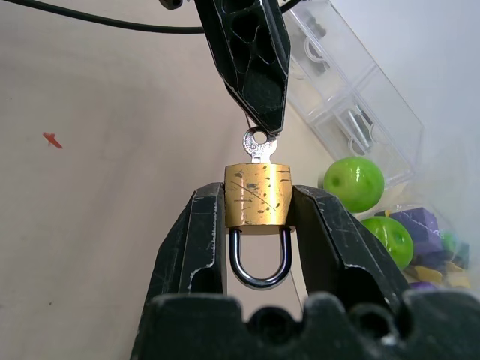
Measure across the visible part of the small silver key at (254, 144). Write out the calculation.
True span: about 1.2 cm
Opposite edges: (244, 140), (273, 152)
Span in pixels = sqrt((273 - 244)^2 + (152 - 140)^2) = 31 px
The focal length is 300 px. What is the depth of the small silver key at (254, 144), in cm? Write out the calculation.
Depth = focal length * true span / span in pixels = 300 * 1.2 / 31 = 11.6 cm
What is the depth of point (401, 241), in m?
0.359
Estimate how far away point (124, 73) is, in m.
0.285
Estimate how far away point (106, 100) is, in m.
0.259
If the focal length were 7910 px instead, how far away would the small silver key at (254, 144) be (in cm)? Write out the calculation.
Depth = focal length * true span / span in pixels = 7910 * 1.2 / 31 = 306.2 cm
